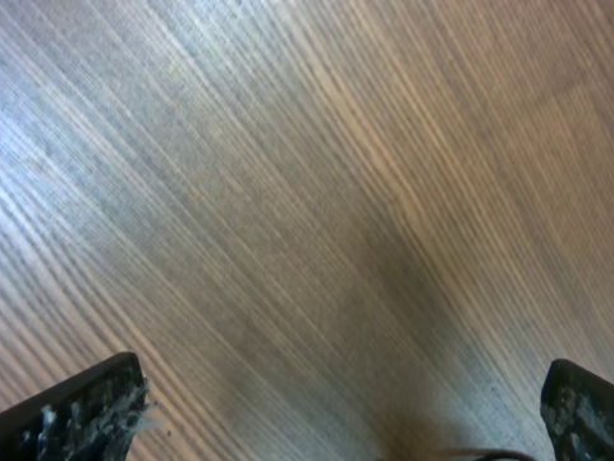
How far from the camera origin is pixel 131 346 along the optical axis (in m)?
0.193

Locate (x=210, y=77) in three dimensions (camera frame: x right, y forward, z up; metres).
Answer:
(-0.037, 0.166, 0.060)

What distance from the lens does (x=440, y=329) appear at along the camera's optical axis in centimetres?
19.0

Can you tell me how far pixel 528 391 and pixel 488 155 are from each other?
120 millimetres

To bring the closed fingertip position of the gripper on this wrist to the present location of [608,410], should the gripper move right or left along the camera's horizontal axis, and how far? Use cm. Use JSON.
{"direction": "right", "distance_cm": 4.5}

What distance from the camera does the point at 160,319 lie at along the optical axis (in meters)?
0.190

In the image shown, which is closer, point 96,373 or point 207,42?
point 96,373

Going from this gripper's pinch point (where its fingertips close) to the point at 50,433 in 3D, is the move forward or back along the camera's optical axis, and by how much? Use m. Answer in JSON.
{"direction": "back", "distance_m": 0.024}

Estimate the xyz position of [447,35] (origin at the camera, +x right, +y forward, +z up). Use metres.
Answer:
(0.056, 0.161, 0.078)

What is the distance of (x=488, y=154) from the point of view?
0.171m

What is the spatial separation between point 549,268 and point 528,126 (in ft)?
0.217

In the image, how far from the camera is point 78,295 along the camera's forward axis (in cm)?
18.8

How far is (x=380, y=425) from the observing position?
0.661 ft

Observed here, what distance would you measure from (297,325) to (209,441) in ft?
0.242

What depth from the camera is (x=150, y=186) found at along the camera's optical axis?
0.579ft

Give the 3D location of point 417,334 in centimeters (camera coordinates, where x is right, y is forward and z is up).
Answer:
(5.2, 19.0, -4.9)

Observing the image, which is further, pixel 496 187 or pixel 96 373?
pixel 496 187

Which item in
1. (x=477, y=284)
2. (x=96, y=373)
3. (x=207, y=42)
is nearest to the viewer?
(x=96, y=373)

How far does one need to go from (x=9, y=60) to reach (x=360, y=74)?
13.3 cm

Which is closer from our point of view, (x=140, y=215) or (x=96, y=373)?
(x=96, y=373)

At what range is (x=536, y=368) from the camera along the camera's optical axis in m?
0.194

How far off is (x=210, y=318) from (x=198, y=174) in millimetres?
64

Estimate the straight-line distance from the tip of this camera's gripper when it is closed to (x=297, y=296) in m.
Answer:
0.093

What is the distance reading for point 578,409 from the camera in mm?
77

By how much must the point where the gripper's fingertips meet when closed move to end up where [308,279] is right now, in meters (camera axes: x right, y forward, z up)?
(-0.007, 0.090, 0.012)

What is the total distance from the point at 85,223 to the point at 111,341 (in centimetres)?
5.4

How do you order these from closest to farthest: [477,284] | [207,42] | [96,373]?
1. [96,373]
2. [207,42]
3. [477,284]
